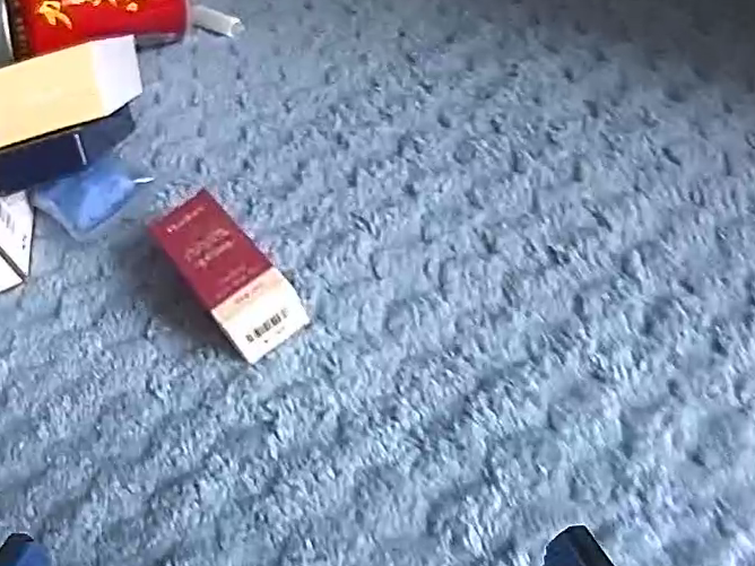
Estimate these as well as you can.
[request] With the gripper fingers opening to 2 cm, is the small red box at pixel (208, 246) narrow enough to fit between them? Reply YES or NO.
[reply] NO.
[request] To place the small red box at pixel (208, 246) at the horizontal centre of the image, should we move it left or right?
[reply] right
